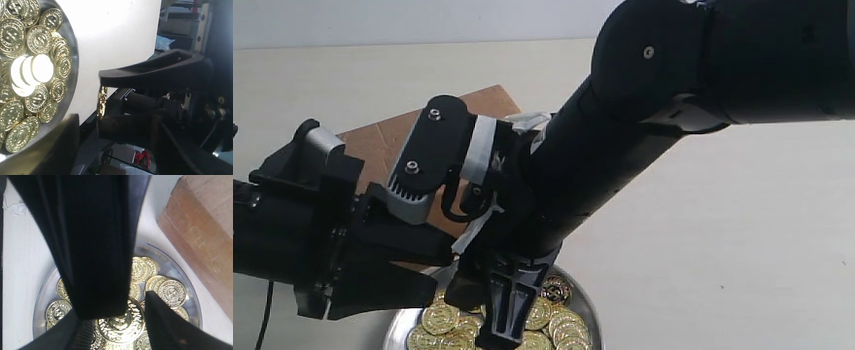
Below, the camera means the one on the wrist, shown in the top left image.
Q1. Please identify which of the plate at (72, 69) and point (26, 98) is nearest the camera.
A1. point (26, 98)

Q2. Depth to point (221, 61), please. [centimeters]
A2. approx. 12.0 cm

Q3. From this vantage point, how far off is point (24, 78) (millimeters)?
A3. approx. 199 mm

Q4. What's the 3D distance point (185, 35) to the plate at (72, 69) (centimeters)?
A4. approx. 336.4 cm

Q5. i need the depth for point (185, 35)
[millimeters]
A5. approx. 3264 mm

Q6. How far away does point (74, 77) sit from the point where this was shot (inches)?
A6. approx. 11.0 in

